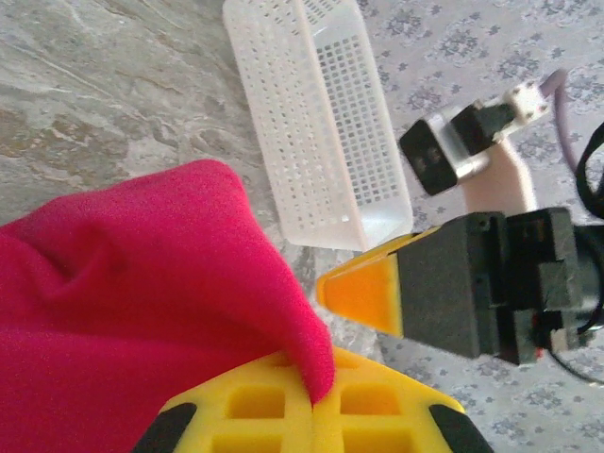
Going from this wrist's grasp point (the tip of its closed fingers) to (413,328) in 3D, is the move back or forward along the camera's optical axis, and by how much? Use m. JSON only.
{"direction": "forward", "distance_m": 0.060}

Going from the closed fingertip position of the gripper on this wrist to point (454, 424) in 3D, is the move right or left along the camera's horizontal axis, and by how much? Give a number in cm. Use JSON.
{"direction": "right", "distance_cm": 2.2}

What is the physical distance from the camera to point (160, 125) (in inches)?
11.47

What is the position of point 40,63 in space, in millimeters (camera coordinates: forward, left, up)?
(217, 158, 97)

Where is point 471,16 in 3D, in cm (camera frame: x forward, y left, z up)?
(51.5, -23.2, 29.6)

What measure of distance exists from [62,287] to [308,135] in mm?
254

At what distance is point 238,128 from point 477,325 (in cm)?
30.9

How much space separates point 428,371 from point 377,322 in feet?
1.93

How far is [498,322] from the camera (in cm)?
16.1

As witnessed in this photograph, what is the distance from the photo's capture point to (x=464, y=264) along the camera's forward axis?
0.15 meters

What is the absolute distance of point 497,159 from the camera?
0.19 meters

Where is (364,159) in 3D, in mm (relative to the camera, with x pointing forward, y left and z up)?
(567, -89, 103)

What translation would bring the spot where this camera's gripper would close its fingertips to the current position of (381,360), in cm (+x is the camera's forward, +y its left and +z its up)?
(53.1, -12.6, -19.1)

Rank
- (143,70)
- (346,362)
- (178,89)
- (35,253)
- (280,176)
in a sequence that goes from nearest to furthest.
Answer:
(346,362), (35,253), (143,70), (178,89), (280,176)

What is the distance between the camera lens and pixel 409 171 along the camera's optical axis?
0.60m

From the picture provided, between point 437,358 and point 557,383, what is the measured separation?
18.3 cm

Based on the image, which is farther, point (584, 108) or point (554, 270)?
point (584, 108)

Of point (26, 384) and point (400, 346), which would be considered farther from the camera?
point (400, 346)

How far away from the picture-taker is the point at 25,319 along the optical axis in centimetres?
15.0

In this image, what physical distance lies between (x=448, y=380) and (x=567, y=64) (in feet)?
1.73

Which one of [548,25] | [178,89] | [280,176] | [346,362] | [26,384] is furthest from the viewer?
[548,25]

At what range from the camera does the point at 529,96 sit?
0.596ft

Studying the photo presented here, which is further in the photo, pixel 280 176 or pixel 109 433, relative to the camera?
pixel 280 176

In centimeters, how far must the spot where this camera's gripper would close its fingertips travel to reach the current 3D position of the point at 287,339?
2.2

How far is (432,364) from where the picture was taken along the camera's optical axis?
663mm

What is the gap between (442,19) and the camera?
53.0 cm

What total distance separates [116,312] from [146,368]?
0.03 m
